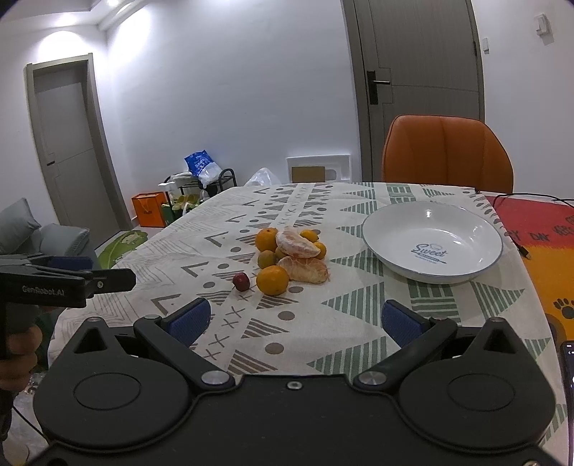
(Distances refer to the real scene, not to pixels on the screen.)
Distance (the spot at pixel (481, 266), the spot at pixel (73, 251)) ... 1809 mm
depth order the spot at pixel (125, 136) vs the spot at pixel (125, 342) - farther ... The spot at pixel (125, 136)
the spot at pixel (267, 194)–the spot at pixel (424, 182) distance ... 510 mm
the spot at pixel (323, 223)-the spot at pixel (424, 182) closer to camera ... The spot at pixel (323, 223)
